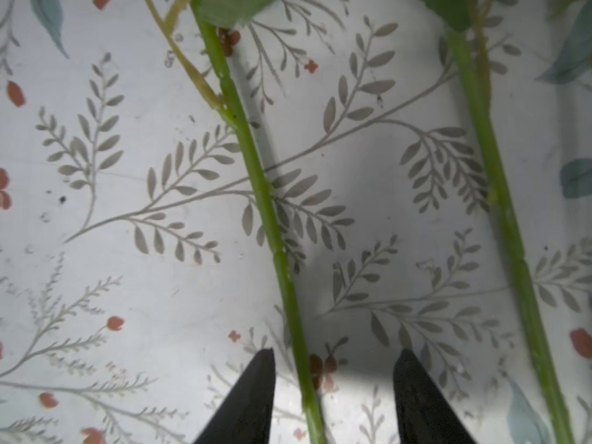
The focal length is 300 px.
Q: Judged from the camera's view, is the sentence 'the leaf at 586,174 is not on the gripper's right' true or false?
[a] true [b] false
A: b
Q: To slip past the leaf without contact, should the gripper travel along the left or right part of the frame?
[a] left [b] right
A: a
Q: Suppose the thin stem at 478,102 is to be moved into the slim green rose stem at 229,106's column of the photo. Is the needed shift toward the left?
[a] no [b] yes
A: b
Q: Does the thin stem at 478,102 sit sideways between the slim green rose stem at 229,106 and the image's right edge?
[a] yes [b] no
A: a
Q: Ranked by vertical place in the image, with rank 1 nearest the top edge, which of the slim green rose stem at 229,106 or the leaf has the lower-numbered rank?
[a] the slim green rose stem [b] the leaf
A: a
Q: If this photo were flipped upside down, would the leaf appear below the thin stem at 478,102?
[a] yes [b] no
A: b
